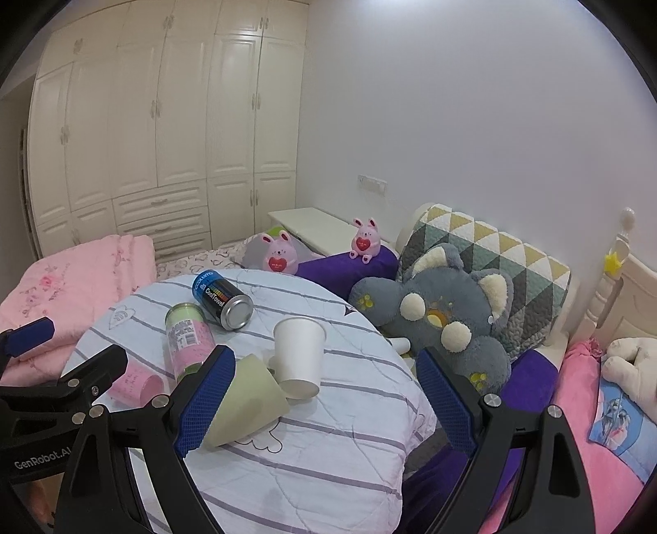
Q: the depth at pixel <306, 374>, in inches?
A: approx. 10.4 in
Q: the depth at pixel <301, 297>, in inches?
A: approx. 18.7 in
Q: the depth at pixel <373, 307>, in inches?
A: approx. 33.1 in
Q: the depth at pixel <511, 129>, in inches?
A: approx. 25.2 in
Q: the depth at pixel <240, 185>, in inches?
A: approx. 73.6 in
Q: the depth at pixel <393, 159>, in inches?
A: approx. 47.2 in
